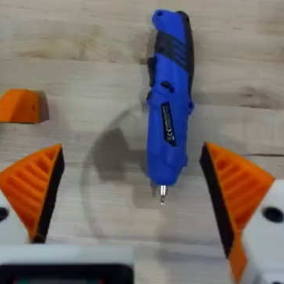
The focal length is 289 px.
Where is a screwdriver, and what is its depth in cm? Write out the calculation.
Position in the image: (170, 94)
Opposite edges: (147, 105), (193, 105)
Apparent span = 193 - 147 = 46 px
Actual span ≈ 5.4 cm
Depth = focal length * actual span / apparent span = 289 * 5.4 / 46 = 33.9 cm
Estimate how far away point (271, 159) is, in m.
0.365
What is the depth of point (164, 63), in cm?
32.9
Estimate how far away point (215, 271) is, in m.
0.373
